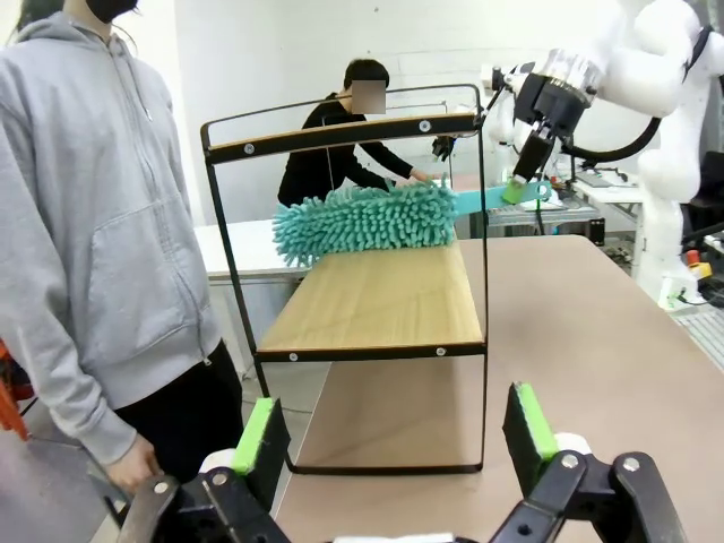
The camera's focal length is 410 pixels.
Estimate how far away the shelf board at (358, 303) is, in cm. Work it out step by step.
Actual size ~ 19.8 cm
Edge pixels: (285, 307), (472, 297)
Apparent size = sqrt((472 - 285)**2 + (307 - 297)**2) = 187 px
Depth = focal length * actual size / apparent size = 410 * 19.8 / 187 = 43.4 cm
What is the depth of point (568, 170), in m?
2.314
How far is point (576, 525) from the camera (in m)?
0.300
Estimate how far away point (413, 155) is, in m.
3.205
